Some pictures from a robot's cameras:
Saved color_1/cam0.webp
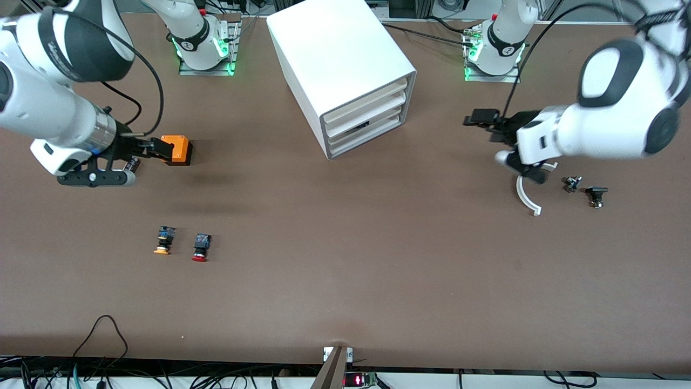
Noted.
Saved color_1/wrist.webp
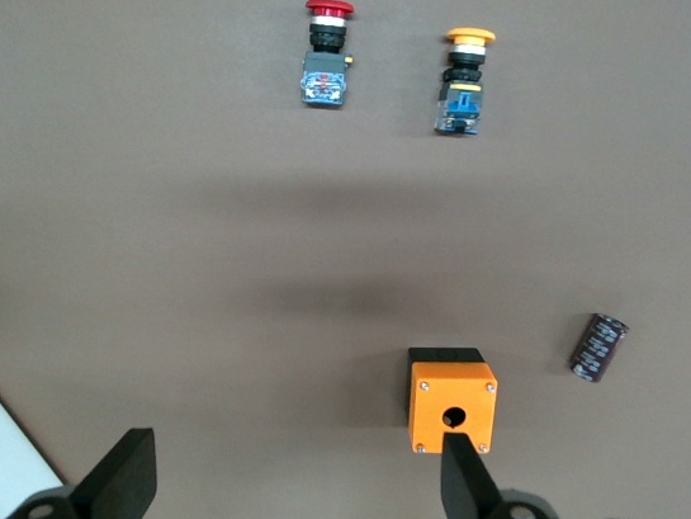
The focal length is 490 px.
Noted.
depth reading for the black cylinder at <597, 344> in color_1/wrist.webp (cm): 46.8
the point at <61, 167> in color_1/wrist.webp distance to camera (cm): 43.9
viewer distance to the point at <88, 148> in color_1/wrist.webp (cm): 43.4
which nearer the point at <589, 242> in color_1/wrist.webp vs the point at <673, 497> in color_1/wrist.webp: point at <589, 242> in color_1/wrist.webp
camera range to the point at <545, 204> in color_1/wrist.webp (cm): 45.1
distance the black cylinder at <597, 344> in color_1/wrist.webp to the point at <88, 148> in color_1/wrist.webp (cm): 50.6
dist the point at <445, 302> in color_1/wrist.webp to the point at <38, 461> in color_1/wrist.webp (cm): 46.6
